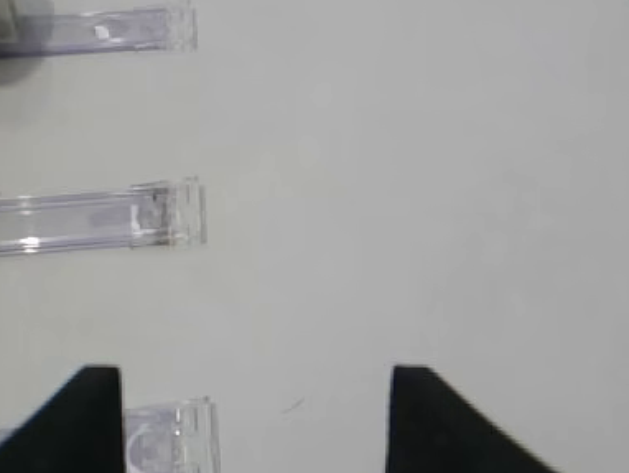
**Hey, which is nearer the camera, the spot at pixel (x=237, y=284) or the spot at pixel (x=17, y=131)?**
The spot at pixel (x=237, y=284) sits closer.

**Next: the spot at pixel (x=610, y=46) or the spot at pixel (x=231, y=330), which is closer to the camera?**
The spot at pixel (x=231, y=330) is nearer the lens.

**Depth to the spot at pixel (x=560, y=374), please. Report lengths in m.**
It's roughly 0.36 metres from the lens.

**The spot at pixel (x=274, y=216) or the spot at pixel (x=216, y=462): which one is nearer the camera?**
The spot at pixel (x=216, y=462), it seems.

**How far from the spot at pixel (x=560, y=374) is the spot at pixel (x=274, y=216), in m?**
About 0.15 metres, straight-line.

